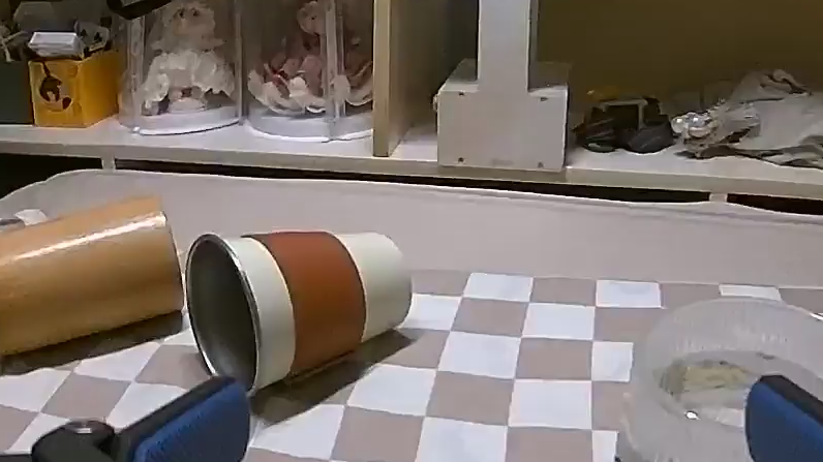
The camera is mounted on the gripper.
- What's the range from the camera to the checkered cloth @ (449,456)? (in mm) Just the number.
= 345
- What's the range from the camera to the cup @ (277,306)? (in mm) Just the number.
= 357
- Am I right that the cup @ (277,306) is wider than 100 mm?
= No.
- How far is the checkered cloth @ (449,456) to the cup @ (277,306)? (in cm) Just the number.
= 10.8
